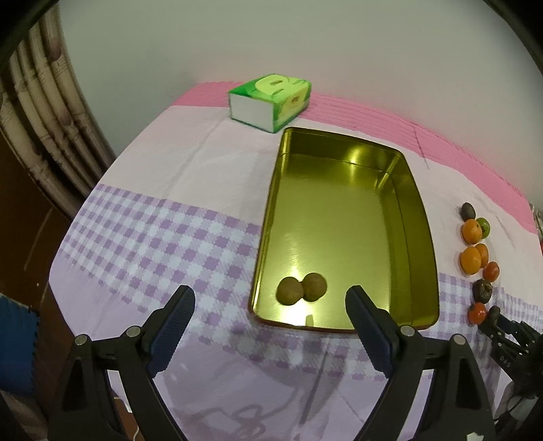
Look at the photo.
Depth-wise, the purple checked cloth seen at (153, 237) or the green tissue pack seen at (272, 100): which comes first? the purple checked cloth
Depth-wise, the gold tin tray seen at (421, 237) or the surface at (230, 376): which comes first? the surface at (230, 376)
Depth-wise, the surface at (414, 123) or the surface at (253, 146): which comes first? the surface at (253, 146)
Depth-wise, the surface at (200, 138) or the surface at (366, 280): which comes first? the surface at (366, 280)
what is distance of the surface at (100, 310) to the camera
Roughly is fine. 7 inches
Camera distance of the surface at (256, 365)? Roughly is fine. 6 inches
